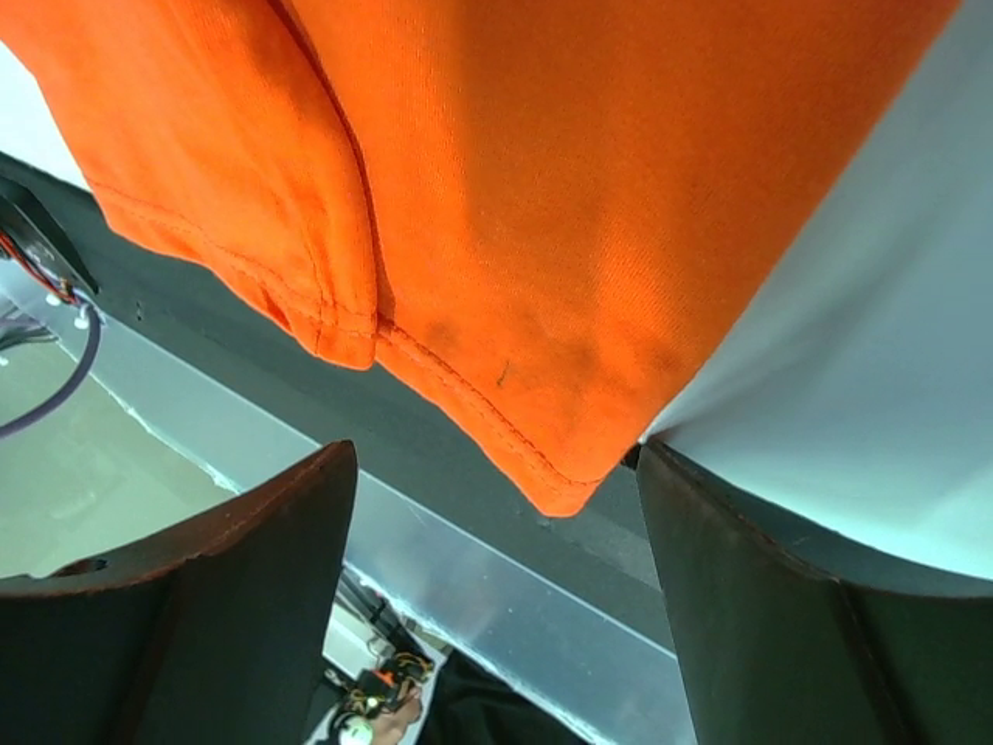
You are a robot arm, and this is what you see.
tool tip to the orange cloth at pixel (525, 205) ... 6.4 centimetres.
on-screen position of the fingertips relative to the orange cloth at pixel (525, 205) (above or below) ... Below.
